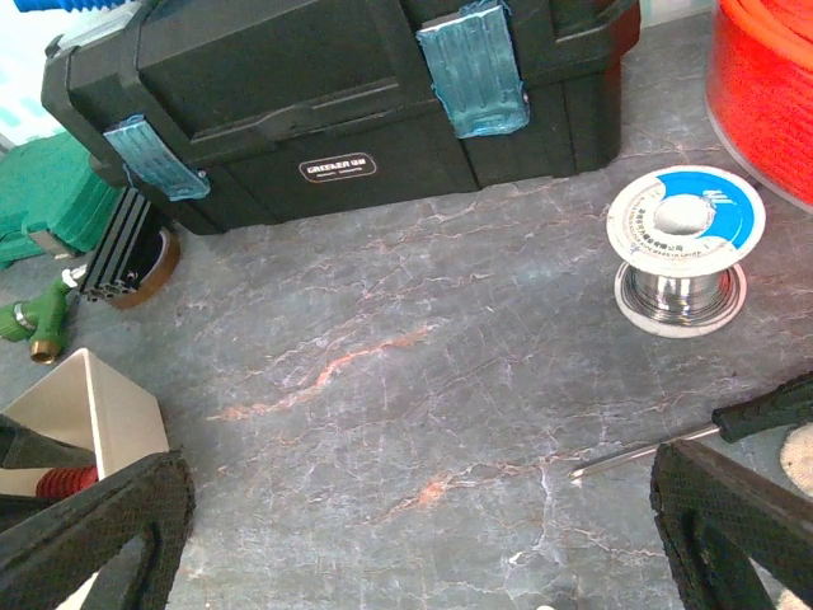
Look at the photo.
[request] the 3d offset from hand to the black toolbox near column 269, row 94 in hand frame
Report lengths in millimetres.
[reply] left: 89, up: 50 and forward: 261
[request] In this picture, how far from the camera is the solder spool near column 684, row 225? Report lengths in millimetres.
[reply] 224
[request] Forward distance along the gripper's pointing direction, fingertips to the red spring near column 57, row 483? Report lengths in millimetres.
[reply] 159
